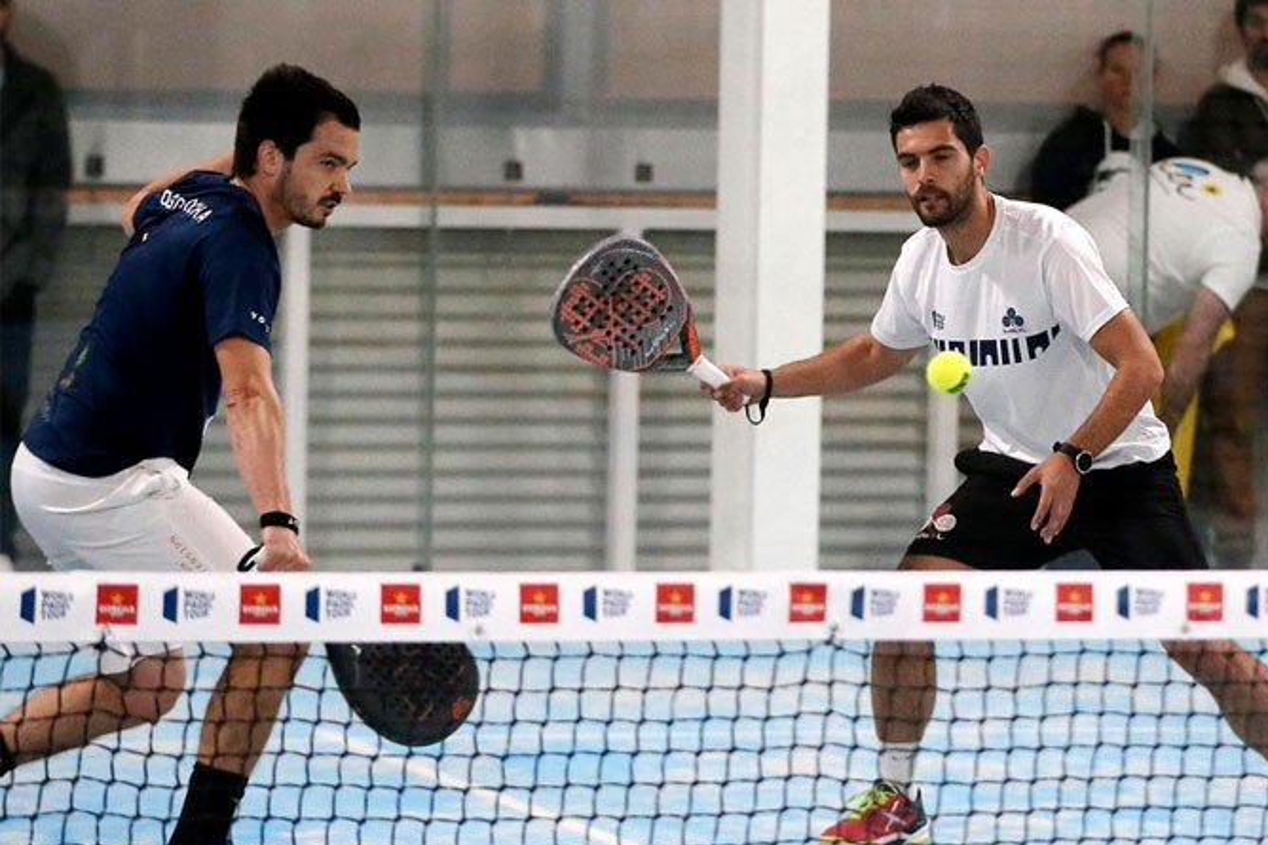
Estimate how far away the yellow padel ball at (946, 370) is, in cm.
993.0
